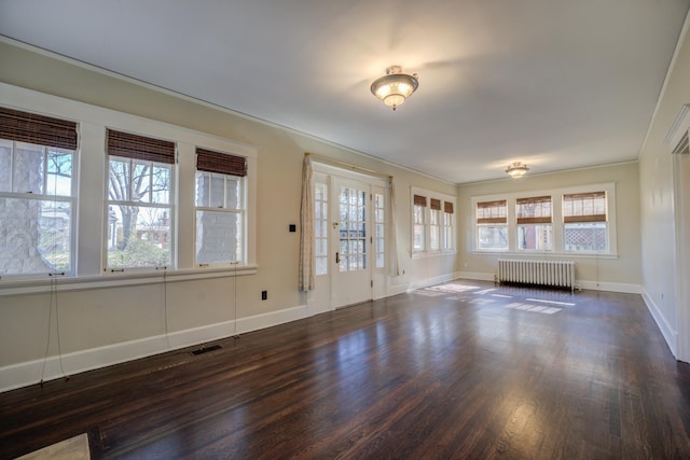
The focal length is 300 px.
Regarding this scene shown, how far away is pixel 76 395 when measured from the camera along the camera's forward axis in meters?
2.38

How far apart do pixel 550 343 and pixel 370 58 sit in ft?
11.8

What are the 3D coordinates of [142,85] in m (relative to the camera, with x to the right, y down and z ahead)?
(-2.11, -1.51, 3.19)

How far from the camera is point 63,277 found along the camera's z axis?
107 inches

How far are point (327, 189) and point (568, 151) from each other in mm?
4550

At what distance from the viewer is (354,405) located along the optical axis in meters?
2.22

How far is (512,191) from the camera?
800cm

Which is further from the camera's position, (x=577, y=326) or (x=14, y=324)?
(x=577, y=326)

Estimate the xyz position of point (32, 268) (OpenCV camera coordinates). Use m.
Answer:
(-2.68, 0.33, 2.62)

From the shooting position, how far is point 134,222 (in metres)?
3.14

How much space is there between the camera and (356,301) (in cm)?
561

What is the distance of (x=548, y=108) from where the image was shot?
375 cm

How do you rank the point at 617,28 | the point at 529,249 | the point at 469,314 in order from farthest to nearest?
1. the point at 529,249
2. the point at 469,314
3. the point at 617,28

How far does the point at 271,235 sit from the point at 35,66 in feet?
9.05

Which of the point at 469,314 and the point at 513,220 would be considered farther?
the point at 513,220

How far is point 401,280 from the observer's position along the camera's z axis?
6699 mm

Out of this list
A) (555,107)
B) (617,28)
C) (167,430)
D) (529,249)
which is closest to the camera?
(167,430)

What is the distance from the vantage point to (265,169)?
4219 mm

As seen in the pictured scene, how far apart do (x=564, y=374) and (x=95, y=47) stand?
16.4 ft

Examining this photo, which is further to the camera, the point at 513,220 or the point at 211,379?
the point at 513,220

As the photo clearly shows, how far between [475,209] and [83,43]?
8569 mm

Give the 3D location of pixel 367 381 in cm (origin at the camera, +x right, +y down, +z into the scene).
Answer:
(19, 129, 259)

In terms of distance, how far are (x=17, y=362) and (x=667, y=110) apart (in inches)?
260
